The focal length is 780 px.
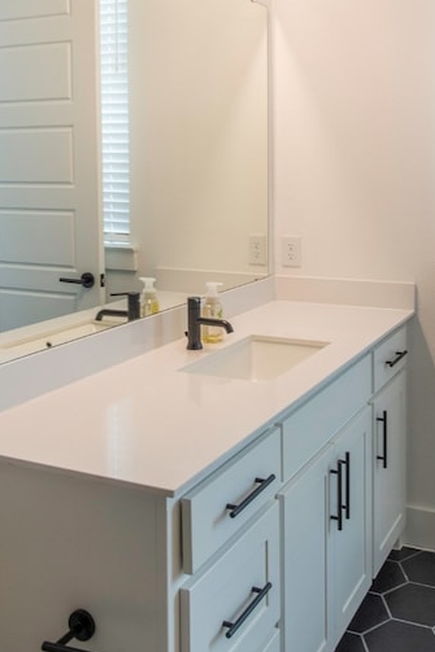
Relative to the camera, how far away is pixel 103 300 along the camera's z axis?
1942mm

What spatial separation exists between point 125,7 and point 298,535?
1.36 m

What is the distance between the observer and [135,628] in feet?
4.41

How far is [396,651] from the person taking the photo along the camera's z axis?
7.17ft

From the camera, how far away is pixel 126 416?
1.60m

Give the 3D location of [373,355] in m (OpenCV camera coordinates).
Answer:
(0.45, 0.08, 2.29)

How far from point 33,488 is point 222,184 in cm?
136

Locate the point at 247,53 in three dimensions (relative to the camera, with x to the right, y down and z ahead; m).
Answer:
(0.10, -0.94, 2.60)

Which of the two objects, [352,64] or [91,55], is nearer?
[91,55]

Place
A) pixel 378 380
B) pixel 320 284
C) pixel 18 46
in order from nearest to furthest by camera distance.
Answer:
pixel 18 46 < pixel 378 380 < pixel 320 284

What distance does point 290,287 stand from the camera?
9.35 ft

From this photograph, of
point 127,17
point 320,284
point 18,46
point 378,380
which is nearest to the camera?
point 18,46

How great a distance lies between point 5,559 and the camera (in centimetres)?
148

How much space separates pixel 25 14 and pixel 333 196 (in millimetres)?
1403

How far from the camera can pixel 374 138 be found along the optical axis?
2.63m

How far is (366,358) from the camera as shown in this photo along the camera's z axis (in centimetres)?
223

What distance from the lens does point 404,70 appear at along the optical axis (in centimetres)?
255

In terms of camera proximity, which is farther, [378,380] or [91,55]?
[378,380]

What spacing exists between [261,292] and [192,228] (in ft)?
1.67

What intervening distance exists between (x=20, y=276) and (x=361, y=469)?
1.10 m

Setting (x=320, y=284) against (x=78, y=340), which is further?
(x=320, y=284)

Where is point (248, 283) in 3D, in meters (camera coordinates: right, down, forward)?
(0.11, -0.15, 2.69)

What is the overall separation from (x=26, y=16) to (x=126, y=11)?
418 mm
